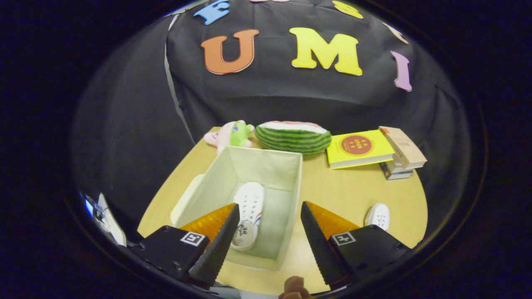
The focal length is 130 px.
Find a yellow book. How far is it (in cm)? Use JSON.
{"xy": [359, 148], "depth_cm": 43.1}
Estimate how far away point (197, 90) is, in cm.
68.8
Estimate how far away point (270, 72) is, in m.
0.559
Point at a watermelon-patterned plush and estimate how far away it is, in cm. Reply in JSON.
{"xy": [301, 137], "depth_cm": 44.0}
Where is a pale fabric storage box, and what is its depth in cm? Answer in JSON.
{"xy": [242, 165], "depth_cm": 34.3}
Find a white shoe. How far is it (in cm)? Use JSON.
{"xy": [248, 198], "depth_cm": 30.5}
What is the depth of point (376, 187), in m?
0.361
